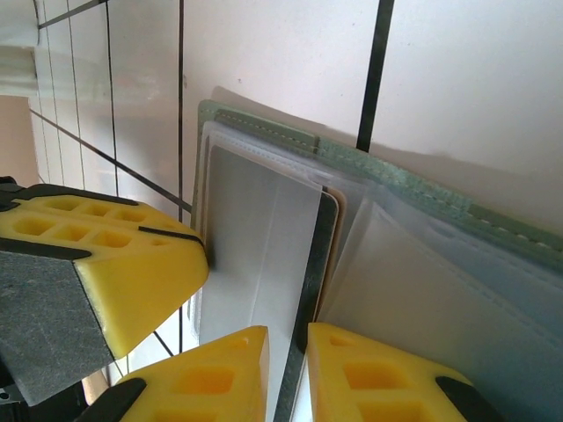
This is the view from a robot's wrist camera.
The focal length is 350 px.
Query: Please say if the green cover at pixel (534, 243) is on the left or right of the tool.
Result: Right
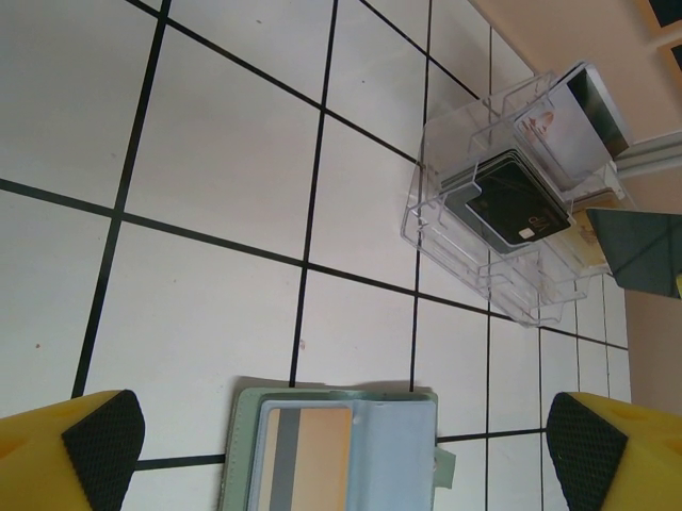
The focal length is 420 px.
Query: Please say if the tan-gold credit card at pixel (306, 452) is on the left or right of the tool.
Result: Left
